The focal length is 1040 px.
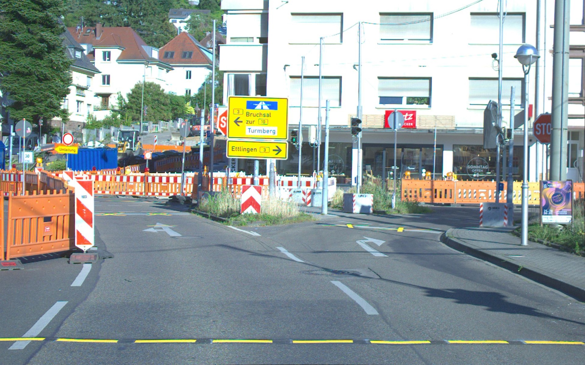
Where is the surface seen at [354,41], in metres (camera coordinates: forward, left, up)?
(49.11, -3.01, 6.45)

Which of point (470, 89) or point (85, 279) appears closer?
point (85, 279)

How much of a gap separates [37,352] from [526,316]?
515 cm

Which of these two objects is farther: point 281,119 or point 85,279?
point 281,119

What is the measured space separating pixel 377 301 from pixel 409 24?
38.2 meters

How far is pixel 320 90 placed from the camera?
163 feet

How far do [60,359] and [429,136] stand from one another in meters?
41.3

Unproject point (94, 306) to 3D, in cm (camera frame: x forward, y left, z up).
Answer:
(1126, 212, -137)

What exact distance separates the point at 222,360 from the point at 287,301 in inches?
144

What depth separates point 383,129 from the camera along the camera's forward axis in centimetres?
4738

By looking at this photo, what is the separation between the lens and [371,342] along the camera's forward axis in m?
9.16

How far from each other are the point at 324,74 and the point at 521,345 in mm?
40723

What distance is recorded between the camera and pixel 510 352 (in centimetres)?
870

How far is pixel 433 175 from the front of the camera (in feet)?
160

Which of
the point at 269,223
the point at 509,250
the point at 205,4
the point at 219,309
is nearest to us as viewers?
the point at 219,309

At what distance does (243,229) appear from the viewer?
80.4 ft

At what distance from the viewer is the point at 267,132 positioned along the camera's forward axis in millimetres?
29133

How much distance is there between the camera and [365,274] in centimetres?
1498

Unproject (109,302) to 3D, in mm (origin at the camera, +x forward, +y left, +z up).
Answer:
(11571, 2002, -1367)

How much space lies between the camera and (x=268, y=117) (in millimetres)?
29110

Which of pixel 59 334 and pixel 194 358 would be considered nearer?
pixel 194 358

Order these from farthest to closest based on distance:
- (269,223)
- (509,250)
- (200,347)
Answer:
(269,223) > (509,250) > (200,347)

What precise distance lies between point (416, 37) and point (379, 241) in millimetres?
28935
